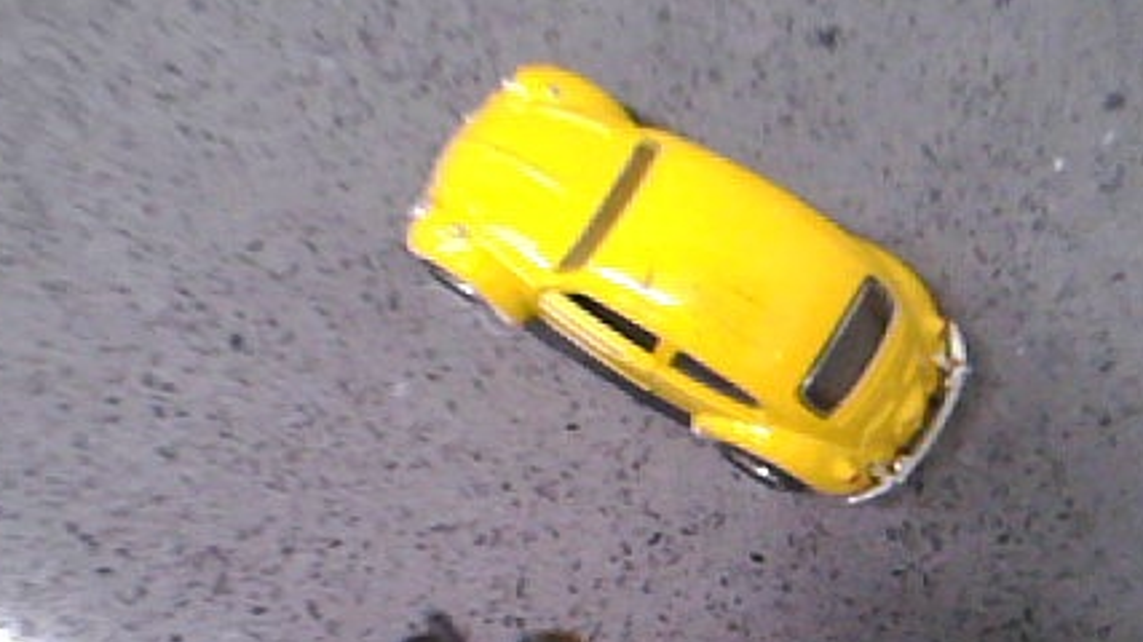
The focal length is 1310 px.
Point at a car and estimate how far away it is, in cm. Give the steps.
Position in the image: (799, 346)
Edges: (456, 134), (935, 437)
Span in the image = sqrt((935 - 456)^2 + (437 - 134)^2) = 567 px
Real span ≈ 10.8 cm
Depth = focal length * real span / span in the image = 1310 * 10.8 / 567 = 25.0 cm
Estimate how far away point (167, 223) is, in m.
0.275
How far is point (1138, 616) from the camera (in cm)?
25.1
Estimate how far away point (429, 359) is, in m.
0.268
